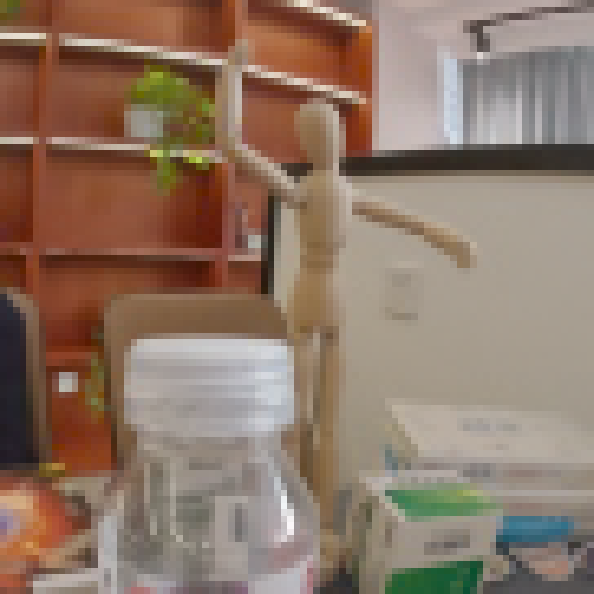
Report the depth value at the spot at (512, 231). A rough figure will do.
86 centimetres

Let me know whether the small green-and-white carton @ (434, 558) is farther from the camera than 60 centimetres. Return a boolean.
false

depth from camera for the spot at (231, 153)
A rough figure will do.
34 centimetres

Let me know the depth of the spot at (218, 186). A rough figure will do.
242 centimetres

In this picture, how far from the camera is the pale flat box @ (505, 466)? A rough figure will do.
45 centimetres

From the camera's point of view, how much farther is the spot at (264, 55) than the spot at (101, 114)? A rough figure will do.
40 centimetres

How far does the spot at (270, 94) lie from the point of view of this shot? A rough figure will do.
266 centimetres

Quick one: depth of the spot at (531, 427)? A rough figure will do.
56 centimetres

